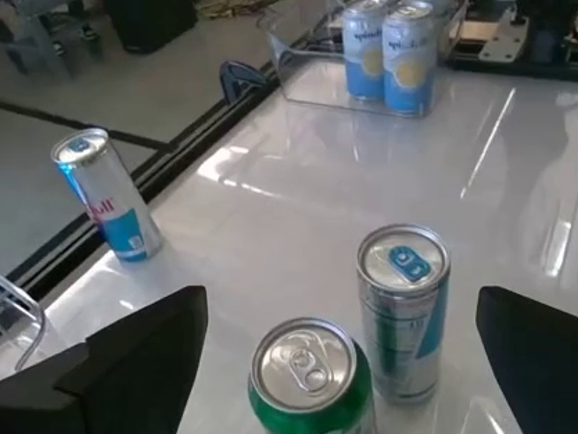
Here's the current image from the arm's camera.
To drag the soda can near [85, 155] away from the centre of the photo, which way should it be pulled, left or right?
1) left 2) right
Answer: 1
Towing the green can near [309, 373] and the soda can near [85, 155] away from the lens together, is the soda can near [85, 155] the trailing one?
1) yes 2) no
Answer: 2
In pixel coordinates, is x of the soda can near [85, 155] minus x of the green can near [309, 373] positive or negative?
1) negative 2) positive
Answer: 1
